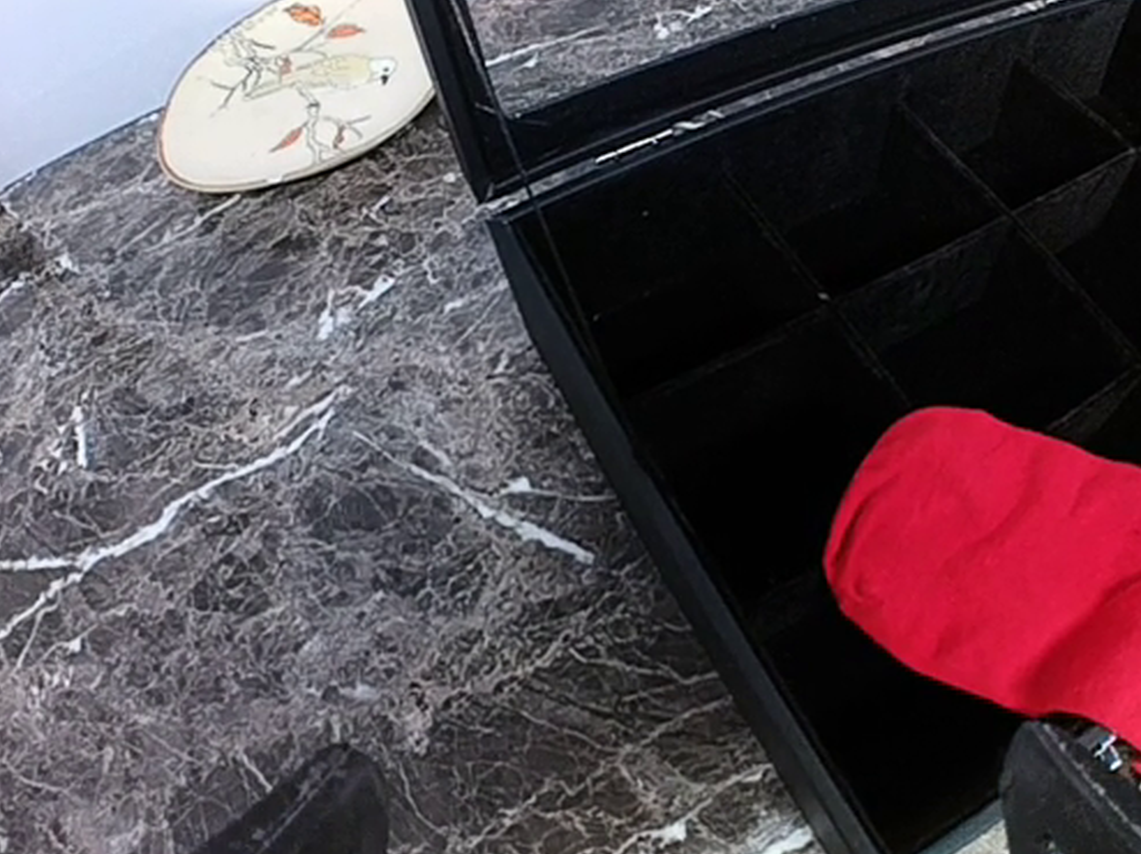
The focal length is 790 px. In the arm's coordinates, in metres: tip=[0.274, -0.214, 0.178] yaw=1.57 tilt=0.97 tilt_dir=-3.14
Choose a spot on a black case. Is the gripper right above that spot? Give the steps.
Black case: pixel (1033, 218)
Where the gripper would land: (701, 801)
Gap right in the image: about 0.135 m
Gap up in the image: about 0.197 m
Image right, in the arm's axes = (cos(yaw), sin(yaw)) = (cos(1.57), sin(1.57)) = (0.001, 1.000)
Image up, in the arm's axes = (-sin(yaw), cos(yaw)) = (-1.000, 0.001)
Move = gap right * image right + gap up * image up = 0.135 * (0.001, 1.000) + 0.197 * (-1.000, 0.001) = (-0.197, 0.135) m
Goal = tip + move = (0.274, -0.214) + (-0.197, 0.135) = (0.077, -0.079) m
Distance to move = sqrt((-0.197)^2 + 0.135^2) = 0.239 m
Lined up (within 0.02 m)? 0.239 >= 0.02, so no
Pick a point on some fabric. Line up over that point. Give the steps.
Fabric: pixel (1045, 575)
Where the gripper would land: (701, 801)
Gap right in the image: about 0.100 m
Gap up in the image: about 0.055 m
Image right, in the arm's axes = (cos(yaw), sin(yaw)) = (cos(1.57), sin(1.57)) = (0.001, 1.000)
Image up, in the arm's axes = (-sin(yaw), cos(yaw)) = (-1.000, 0.001)
Move = gap right * image right + gap up * image up = 0.100 * (0.001, 1.000) + 0.055 * (-1.000, 0.001) = (-0.055, 0.100) m
Goal = tip + move = (0.274, -0.214) + (-0.055, 0.100) = (0.219, -0.114) m
Distance to move = sqrt((-0.055)^2 + 0.100^2) = 0.114 m
Lined up already (within 0.02 m)? 0.114 >= 0.02, so no
